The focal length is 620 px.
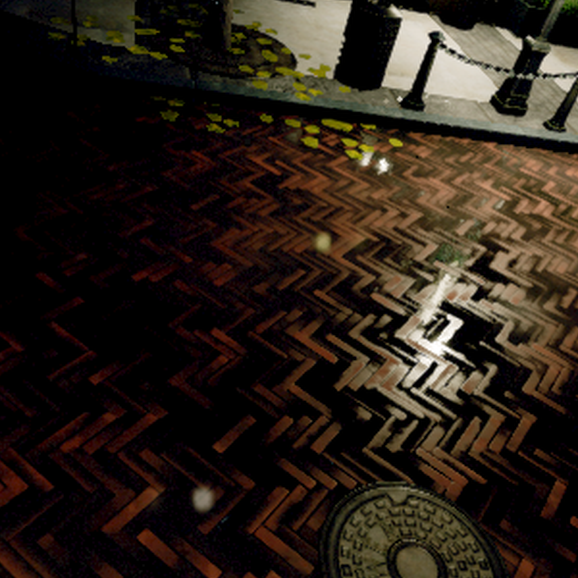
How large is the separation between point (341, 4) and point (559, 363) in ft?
26.2

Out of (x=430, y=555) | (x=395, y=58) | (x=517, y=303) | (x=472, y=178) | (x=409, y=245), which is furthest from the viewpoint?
(x=395, y=58)

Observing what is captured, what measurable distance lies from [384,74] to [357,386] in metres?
4.99

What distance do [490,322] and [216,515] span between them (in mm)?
2871

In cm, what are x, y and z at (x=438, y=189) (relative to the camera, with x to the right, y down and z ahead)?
(155, -100, 660)

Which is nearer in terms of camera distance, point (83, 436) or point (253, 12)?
point (83, 436)

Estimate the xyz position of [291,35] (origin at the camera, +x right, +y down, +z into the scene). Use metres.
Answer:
(0.03, -3.45, 8.95)

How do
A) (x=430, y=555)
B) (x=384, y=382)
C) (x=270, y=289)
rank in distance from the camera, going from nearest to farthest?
1. (x=430, y=555)
2. (x=384, y=382)
3. (x=270, y=289)

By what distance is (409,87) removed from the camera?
27.4 feet

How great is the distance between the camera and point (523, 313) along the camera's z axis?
5.18 m

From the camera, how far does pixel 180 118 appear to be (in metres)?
6.58

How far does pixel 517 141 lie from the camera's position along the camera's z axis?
7.97 meters

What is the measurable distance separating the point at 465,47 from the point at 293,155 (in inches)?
211

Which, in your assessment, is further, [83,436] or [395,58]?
[395,58]

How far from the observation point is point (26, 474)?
10.0ft

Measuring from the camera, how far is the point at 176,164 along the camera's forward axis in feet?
19.1

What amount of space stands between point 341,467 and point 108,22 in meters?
6.56

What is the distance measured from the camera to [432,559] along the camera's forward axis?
318 cm

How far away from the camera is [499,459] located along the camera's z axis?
3856 millimetres

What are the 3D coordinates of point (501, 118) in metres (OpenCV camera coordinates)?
(2.71, -2.13, 8.22)

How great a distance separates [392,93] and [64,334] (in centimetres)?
567

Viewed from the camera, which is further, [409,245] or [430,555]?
[409,245]

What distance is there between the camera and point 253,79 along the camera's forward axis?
24.3ft
